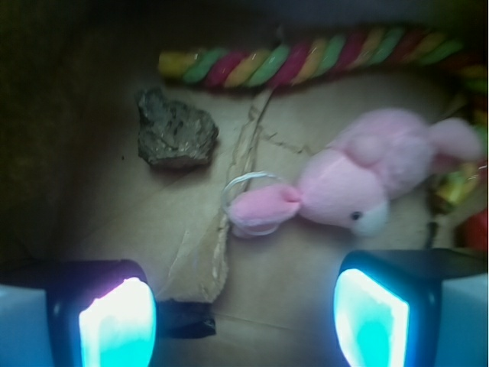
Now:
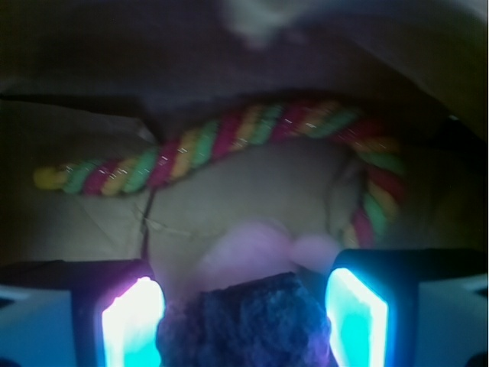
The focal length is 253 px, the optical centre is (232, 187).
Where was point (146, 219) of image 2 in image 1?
[259, 125]
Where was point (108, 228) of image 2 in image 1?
[217, 129]
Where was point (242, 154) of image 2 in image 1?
[356, 78]
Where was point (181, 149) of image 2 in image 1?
[313, 48]
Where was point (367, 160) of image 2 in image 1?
[475, 85]
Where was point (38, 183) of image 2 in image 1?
[161, 65]
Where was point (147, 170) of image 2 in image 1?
[278, 63]
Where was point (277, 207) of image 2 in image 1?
hidden
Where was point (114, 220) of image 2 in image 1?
[224, 121]
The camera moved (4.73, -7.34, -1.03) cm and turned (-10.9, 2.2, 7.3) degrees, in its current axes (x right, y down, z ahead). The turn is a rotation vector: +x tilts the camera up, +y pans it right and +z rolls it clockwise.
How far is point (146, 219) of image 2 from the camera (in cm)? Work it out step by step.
Same point in image 1: (259, 125)
Lens distortion: small
With the camera's turn undone = (259, 125) rotated by (10.9, -2.2, -7.3) degrees = (239, 69)
Disparity in y = 69 - 219 = -150 px
Pixels from centre = 69 - 187 = -118 px
Depth = (focal length · move down - pixels from centre · move ahead) / disparity = (253 · (-7.34) - (-118) · (-1.03)) / (-150) = (-1857.02 - 121.54) / (-150) = -1978.56 / (-150) = 13.2 cm
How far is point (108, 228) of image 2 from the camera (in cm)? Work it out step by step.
Same point in image 1: (217, 129)
Lens distortion: small
With the camera's turn undone = (217, 129) rotated by (10.9, -2.2, -7.3) degrees = (195, 78)
Disparity in y = 78 - 228 = -150 px
Pixels from centre = 78 - 187 = -109 px
Depth = (focal length · move down - pixels from centre · move ahead) / disparity = (253 · (-7.34) - (-109) · (-1.03)) / (-150) = (-1857.02 - 112.27) / (-150) = -1969.29 / (-150) = 13.1 cm
